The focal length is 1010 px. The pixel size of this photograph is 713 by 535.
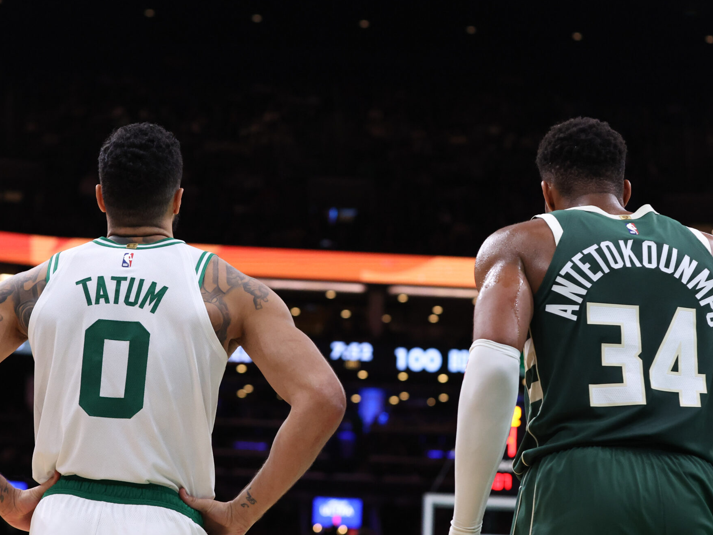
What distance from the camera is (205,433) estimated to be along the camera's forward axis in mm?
2819

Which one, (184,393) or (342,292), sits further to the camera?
(342,292)

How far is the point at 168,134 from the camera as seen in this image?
120 inches

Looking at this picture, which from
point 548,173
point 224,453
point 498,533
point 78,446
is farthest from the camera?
point 224,453

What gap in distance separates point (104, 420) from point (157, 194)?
0.70 meters

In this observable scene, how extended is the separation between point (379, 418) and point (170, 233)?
16.5 metres

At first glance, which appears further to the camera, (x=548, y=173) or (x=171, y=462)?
(x=548, y=173)

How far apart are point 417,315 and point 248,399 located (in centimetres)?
382

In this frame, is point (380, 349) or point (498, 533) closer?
point (498, 533)

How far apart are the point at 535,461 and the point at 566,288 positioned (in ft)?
1.64

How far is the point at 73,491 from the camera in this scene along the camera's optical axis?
2710 millimetres

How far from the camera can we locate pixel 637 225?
3.02 metres

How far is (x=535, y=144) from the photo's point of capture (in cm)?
2264

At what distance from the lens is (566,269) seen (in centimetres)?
291

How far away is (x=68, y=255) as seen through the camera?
2.97m

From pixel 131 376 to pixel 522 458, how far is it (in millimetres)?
1140

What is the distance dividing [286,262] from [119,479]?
55.4 feet

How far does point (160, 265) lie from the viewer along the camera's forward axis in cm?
289

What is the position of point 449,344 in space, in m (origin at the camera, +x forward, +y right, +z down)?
(19.40, 1.78, 1.47)

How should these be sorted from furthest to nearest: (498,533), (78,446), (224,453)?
(224,453) > (498,533) > (78,446)

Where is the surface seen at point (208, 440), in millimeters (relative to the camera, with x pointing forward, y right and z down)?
(2832, -414, 484)

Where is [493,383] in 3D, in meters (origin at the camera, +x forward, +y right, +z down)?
(2.82, 0.38, 0.32)

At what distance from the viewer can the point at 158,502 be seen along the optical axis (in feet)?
8.86
